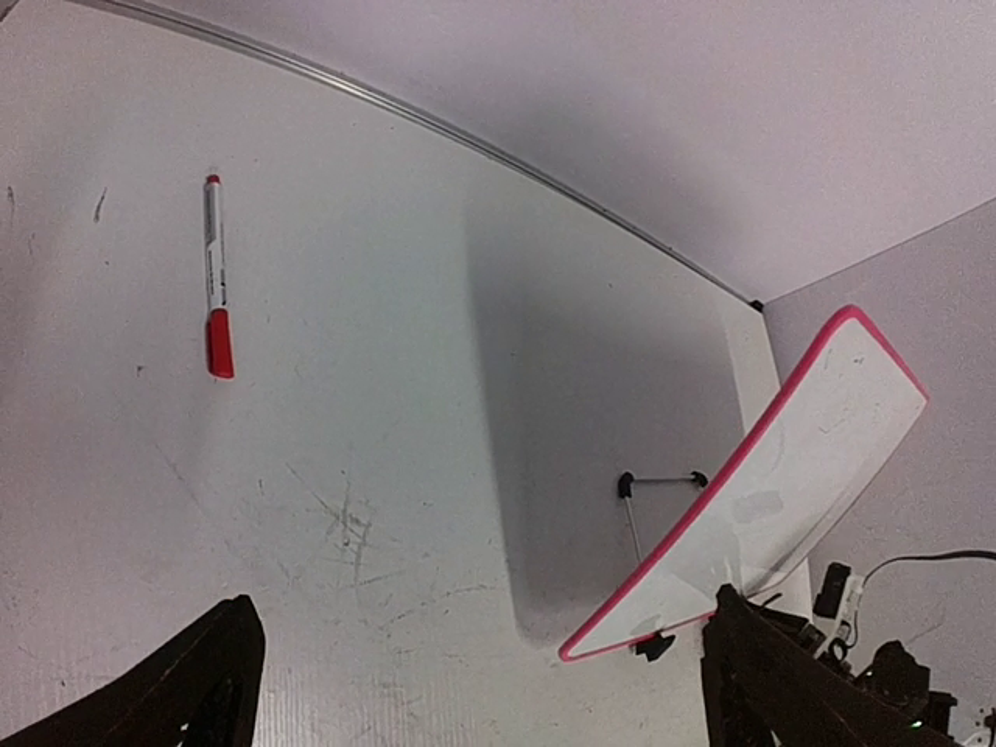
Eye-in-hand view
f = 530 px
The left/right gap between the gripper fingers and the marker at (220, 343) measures 6.1 in left.
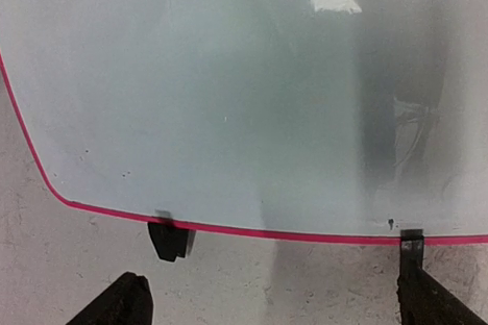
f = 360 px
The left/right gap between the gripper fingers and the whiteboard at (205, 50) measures 1.3 in left.
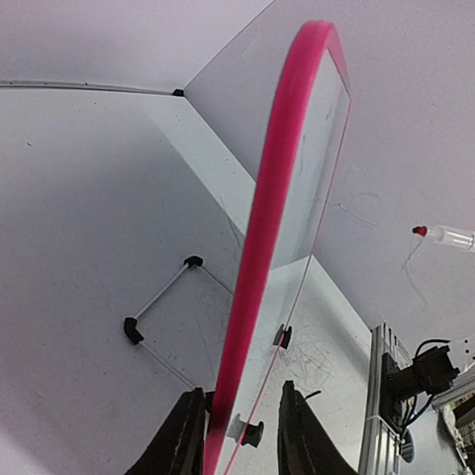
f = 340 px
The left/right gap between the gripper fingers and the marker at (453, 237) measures 3.3 in right.
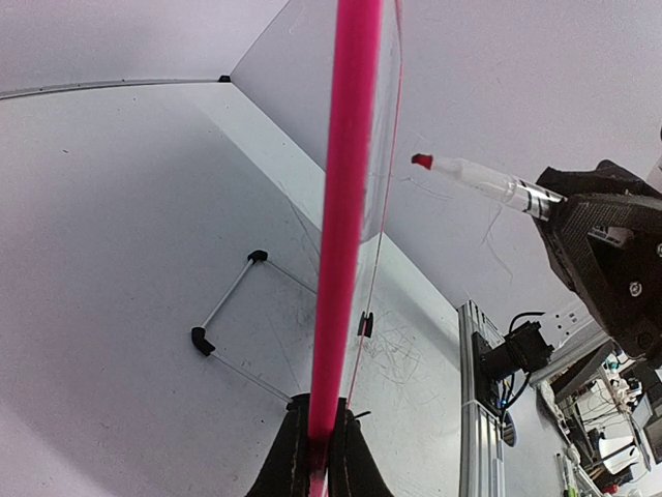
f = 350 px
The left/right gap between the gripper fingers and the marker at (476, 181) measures 1.7 in right.
